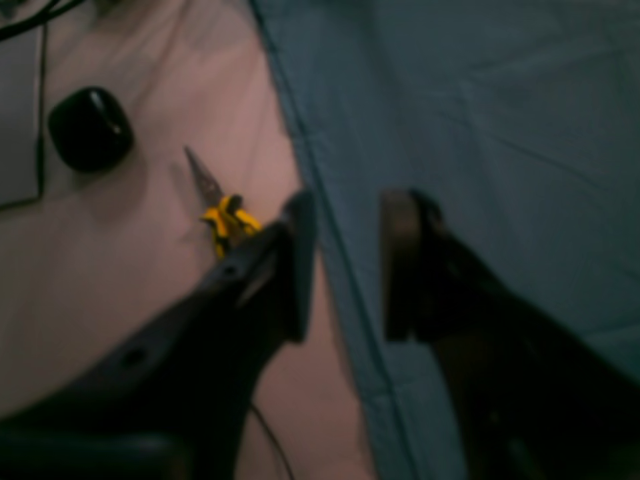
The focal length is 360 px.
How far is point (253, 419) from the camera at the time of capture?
1.157ft

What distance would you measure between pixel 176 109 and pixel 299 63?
14.3cm

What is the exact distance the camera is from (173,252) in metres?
0.39

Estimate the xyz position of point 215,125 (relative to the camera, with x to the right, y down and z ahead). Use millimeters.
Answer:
(-108, -119, 394)

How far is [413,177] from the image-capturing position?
0.33 m

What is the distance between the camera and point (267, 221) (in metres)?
0.37

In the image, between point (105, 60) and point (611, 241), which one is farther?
point (105, 60)

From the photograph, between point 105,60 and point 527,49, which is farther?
point 105,60

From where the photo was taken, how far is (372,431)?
0.32 meters

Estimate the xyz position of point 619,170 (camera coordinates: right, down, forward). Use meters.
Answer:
(0.257, -0.060, 0.283)

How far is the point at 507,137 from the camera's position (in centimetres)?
31.1

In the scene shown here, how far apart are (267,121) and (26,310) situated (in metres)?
0.34

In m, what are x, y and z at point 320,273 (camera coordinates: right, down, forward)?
(0.001, 0.032, 0.348)

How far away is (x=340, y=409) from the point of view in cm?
33.1

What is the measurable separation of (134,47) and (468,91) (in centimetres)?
36.9

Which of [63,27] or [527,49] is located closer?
[527,49]

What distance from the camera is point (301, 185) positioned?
14.23 inches

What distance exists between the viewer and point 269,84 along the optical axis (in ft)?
1.25

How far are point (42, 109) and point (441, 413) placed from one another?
0.55 metres

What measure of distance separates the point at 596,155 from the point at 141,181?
0.45 metres

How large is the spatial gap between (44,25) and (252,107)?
30.2cm
